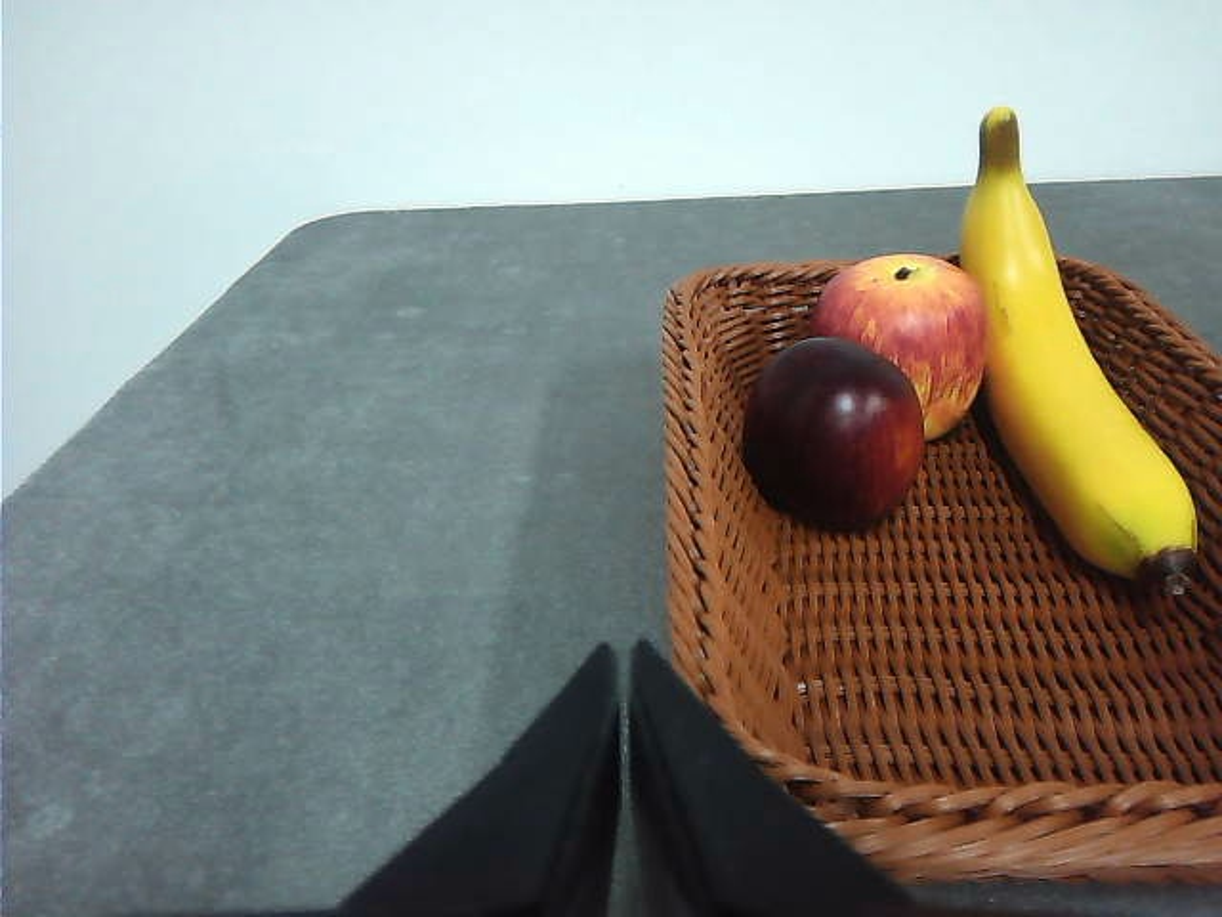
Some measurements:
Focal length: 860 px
### If something is placed just left of the dark red-purple round fruit seen at (833, 430) in the picture, is it on the side of the dark red-purple round fruit seen at (833, 430) that faces the banana?
no

### To put a marker next to the red-yellow apple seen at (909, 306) on the side nearest the banana, should it go on the right or left of the red-yellow apple in the photo?
right

### Would turning the camera to the right make the red-yellow apple drift toward the edge of the frame?
no

### If this image were split down the middle into two tiles, which tile would lack the part of the wicker basket seen at (982, 705), right or left?
left

